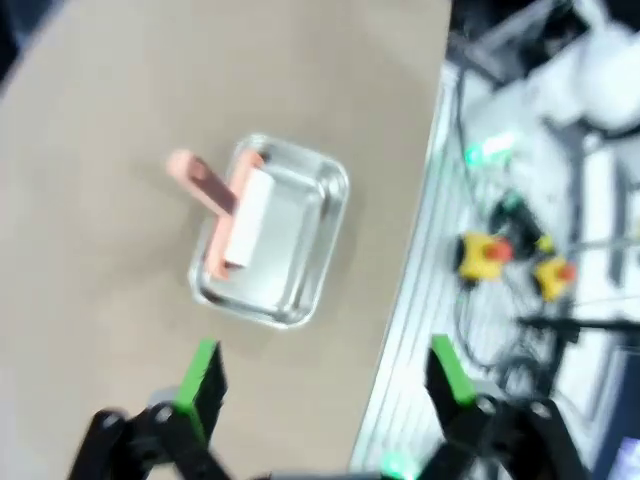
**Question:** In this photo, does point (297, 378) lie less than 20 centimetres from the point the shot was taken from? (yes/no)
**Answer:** no

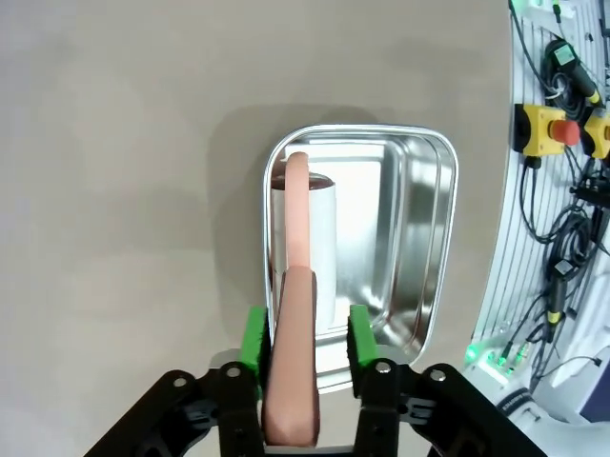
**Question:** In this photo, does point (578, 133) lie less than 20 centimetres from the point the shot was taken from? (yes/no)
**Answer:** no

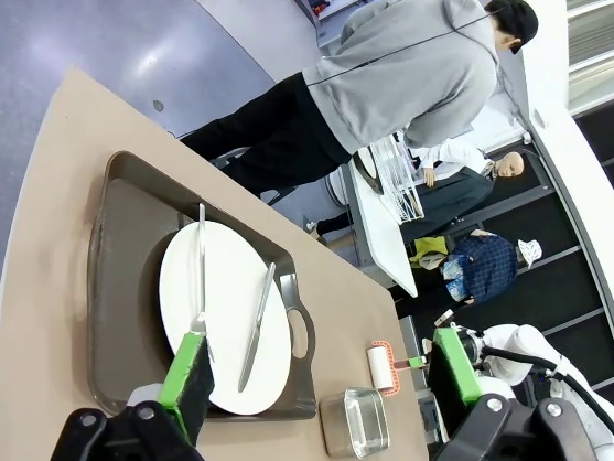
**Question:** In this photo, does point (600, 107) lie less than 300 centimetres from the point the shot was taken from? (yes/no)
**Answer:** no

